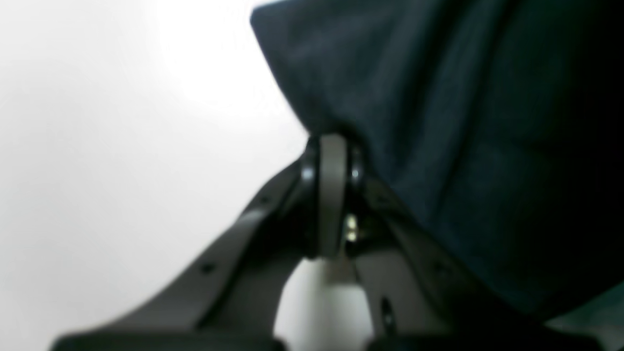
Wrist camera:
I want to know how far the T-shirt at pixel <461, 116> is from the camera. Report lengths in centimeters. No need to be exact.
The camera is 13cm from the T-shirt at pixel <461, 116>.
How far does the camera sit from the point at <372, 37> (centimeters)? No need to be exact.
Roughly 13cm.
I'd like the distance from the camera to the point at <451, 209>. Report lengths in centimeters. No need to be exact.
About 14cm from the camera.
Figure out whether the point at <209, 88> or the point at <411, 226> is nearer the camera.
It's the point at <411, 226>.
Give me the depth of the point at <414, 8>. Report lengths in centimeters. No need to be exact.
Close to 13cm.
